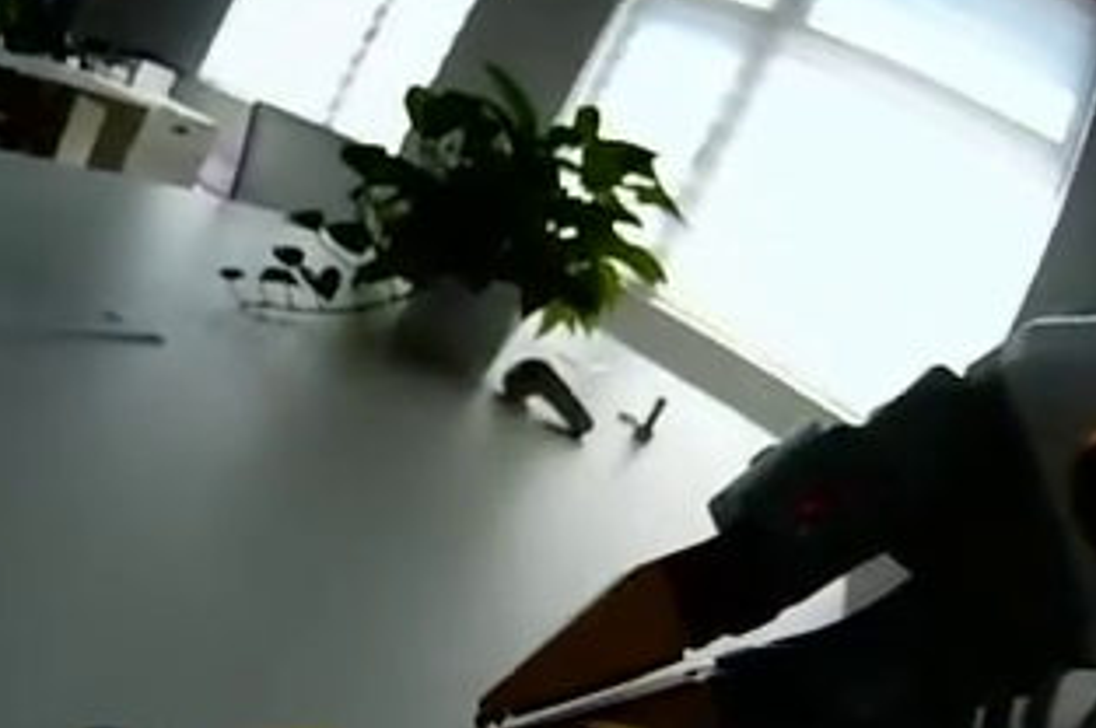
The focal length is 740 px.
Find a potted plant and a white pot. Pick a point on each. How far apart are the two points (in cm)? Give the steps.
Potted plant: pixel (498, 218), depth: about 82.9 cm
White pot: pixel (453, 327), depth: about 87.8 cm
Offset across the image: about 13.2 cm
Depth offset = 87.8 - 82.9 = 4.9 cm
Straight-line distance = sqrt(offset across the image^2 + depth offset^2) = sqrt(13.2^2 + 4.9^2) = 14.1 cm
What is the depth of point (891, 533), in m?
0.139
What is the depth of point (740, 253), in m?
2.352
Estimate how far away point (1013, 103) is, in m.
1.809
